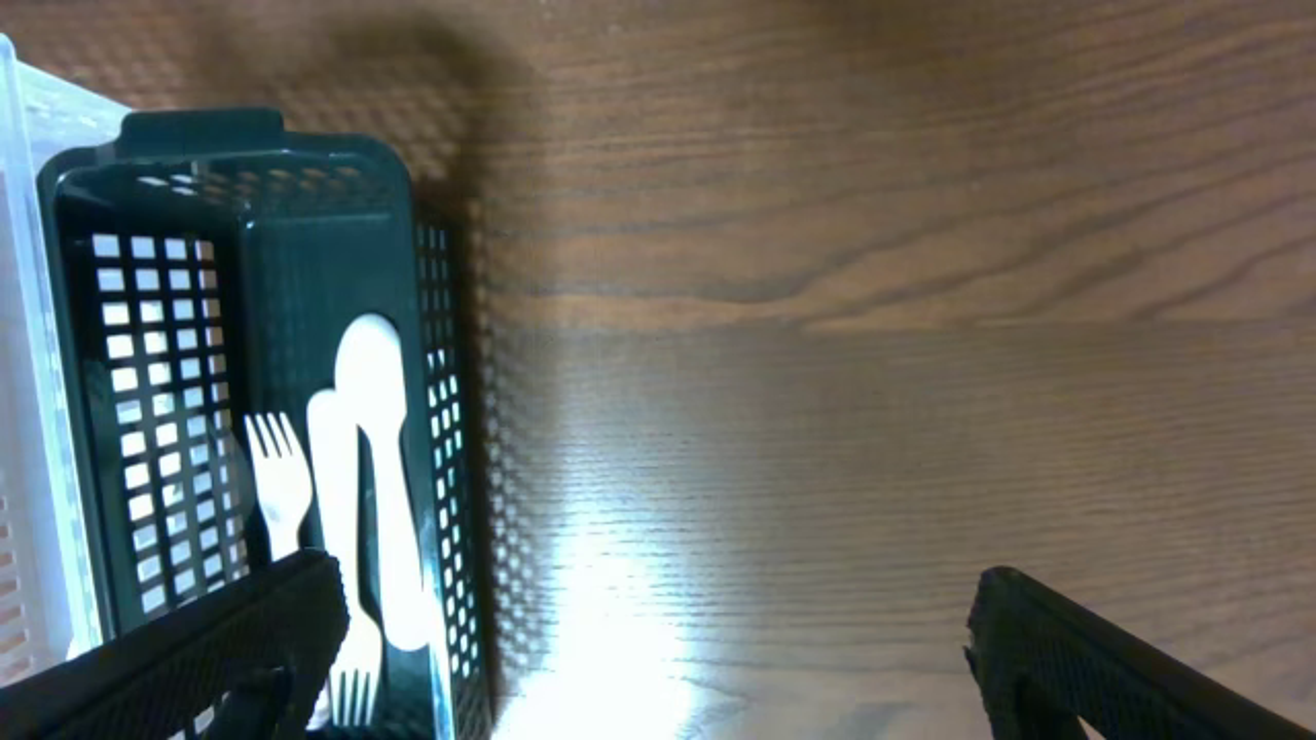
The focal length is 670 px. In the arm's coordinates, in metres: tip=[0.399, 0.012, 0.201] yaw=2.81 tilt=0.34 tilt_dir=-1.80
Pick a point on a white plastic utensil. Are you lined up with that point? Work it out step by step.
White plastic utensil: at (367, 366)
Where the gripper would land: (671, 402)
Error right in the image ~ -0.136 m
Error up in the image ~ 0.015 m
Image right, in the arm's axes = (cos(yaw), sin(yaw)) = (cos(2.81), sin(2.81)) = (-0.946, 0.326)
Image up, in the arm's axes = (-sin(yaw), cos(yaw)) = (-0.326, -0.946)
Move = error right * image right + error up * image up = -0.136 * (-0.946, 0.326) + 0.015 * (-0.326, -0.946) = (0.124, -0.059) m
Target = tip + move = (0.399, 0.012) + (0.124, -0.059) = (0.523, -0.047) m
Distance to move = sqrt(0.124**2 + (-0.059)**2) = 0.137 m
Lined up (within 0.02 m)? 0.137 >= 0.02, so no
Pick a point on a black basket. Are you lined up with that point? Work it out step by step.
Black basket: at (235, 233)
Where the gripper would land: (671, 402)
Error right in the image ~ -0.195 m
Error up in the image ~ 0.075 m
Image right, in the arm's axes = (cos(yaw), sin(yaw)) = (cos(2.81), sin(2.81)) = (-0.946, 0.326)
Image up, in the arm's axes = (-sin(yaw), cos(yaw)) = (-0.326, -0.946)
Move = error right * image right + error up * image up = -0.195 * (-0.946, 0.326) + 0.075 * (-0.326, -0.946) = (0.160, -0.135) m
Target = tip + move = (0.399, 0.012) + (0.160, -0.135) = (0.559, -0.123) m
Distance to move = sqrt(0.160**2 + (-0.135)**2) = 0.209 m
Lined up (within 0.02 m)? 0.209 >= 0.02, so no
